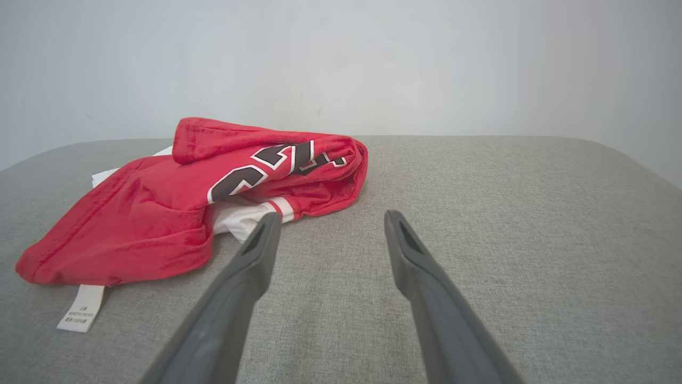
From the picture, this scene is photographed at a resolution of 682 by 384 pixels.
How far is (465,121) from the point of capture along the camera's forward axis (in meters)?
0.55

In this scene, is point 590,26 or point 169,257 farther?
point 590,26

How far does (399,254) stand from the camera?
90 mm

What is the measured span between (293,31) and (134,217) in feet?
1.47

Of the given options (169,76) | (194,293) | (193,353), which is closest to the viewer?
(193,353)

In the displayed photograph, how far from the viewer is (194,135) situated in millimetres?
232

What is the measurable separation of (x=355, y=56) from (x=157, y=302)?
1.672 ft

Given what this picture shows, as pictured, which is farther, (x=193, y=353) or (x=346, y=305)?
(x=346, y=305)

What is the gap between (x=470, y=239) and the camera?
214 millimetres

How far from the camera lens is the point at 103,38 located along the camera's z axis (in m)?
0.52

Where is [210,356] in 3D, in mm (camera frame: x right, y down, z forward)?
(-30, 33, 59)

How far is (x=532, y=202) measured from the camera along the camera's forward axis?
0.25 meters

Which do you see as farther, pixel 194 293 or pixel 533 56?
pixel 533 56

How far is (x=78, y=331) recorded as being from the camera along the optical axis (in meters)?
0.17

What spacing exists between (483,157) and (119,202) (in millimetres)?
406

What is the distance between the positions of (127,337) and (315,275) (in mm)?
131

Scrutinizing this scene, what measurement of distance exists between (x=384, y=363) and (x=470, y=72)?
0.54m

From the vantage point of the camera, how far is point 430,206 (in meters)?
0.25

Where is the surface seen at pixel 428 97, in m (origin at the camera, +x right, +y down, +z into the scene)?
(0.175, -0.233, 0.530)

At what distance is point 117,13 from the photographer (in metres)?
0.50

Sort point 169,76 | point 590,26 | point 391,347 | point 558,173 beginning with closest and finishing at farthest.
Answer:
point 391,347
point 558,173
point 590,26
point 169,76

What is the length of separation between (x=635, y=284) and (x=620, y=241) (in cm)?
4.6

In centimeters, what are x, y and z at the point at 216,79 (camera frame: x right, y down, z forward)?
(-26.8, -28.3, 55.2)
